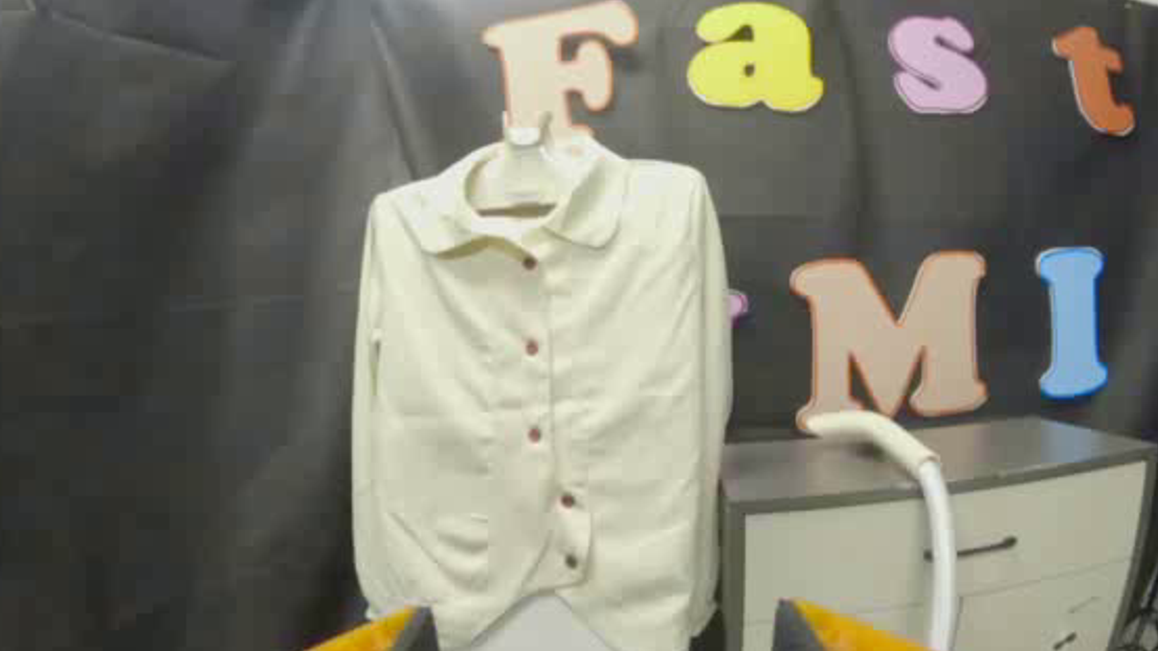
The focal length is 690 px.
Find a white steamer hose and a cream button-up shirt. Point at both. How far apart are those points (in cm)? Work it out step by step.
White steamer hose: pixel (851, 423), depth ≈ 81.7 cm
Cream button-up shirt: pixel (545, 377), depth ≈ 72.2 cm
Difference in the image plane ≈ 37.4 cm
Depth difference = 81.7 - 72.2 = 9.5 cm
Total distance = sqrt(difference in the image plane^2 + depth difference^2) = sqrt(37.4^2 + 9.5^2) = 38.6 cm
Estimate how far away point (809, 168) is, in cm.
105.9
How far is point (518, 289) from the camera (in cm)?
73.7
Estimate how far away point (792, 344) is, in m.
1.061
